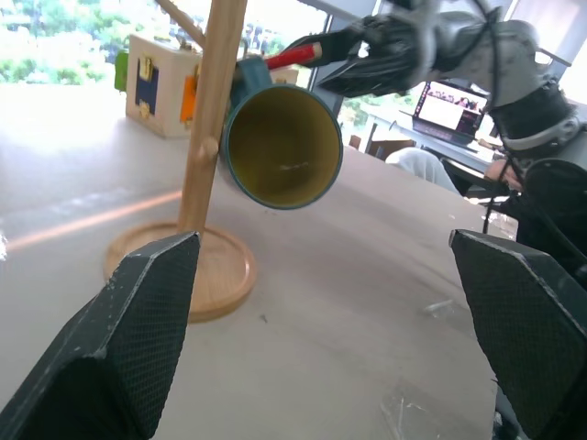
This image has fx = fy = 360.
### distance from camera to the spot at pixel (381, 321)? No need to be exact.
About 13 in.

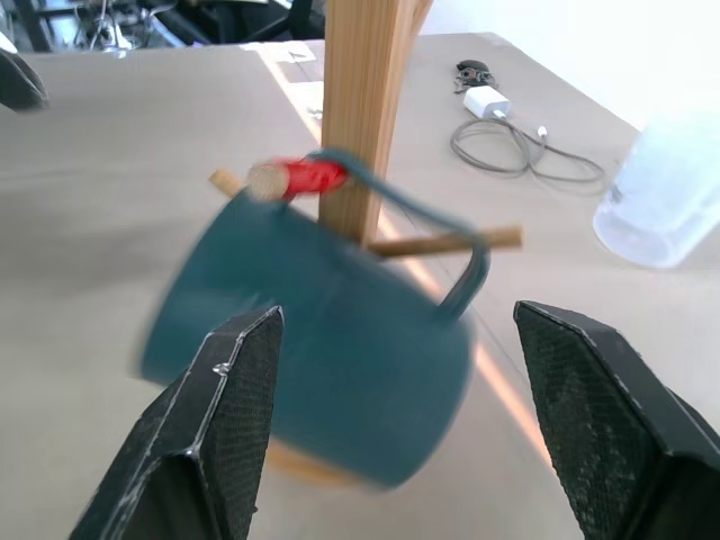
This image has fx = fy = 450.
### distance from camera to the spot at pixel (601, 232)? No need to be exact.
About 16 in.

